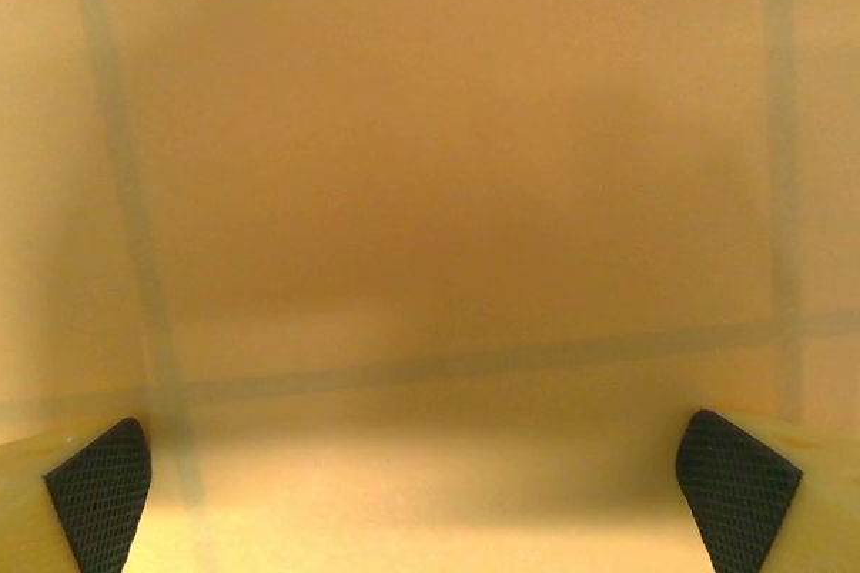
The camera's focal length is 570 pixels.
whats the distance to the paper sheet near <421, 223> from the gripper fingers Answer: It's 3.7 centimetres.
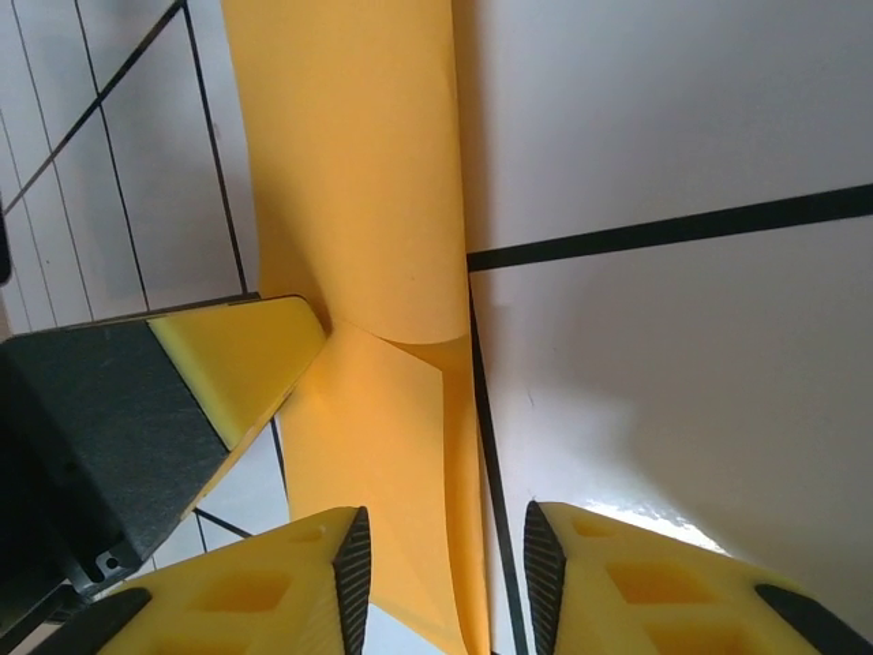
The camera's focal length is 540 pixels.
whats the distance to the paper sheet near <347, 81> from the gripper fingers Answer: It's 10.4 centimetres.
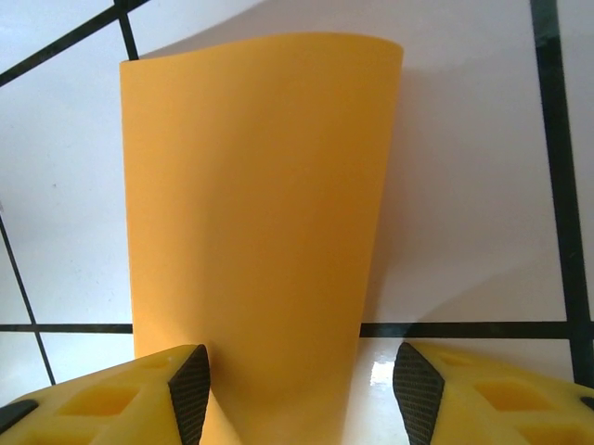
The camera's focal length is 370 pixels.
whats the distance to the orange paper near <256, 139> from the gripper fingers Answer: It's 5.7 centimetres.
